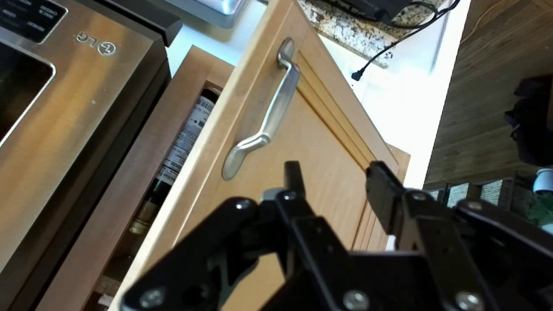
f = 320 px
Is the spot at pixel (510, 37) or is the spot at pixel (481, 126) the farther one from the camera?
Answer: The spot at pixel (481, 126)
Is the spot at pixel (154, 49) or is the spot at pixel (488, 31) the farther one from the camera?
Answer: The spot at pixel (488, 31)
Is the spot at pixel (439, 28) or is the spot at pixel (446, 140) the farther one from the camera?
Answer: The spot at pixel (446, 140)
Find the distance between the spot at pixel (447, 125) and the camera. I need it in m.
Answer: 2.95 meters
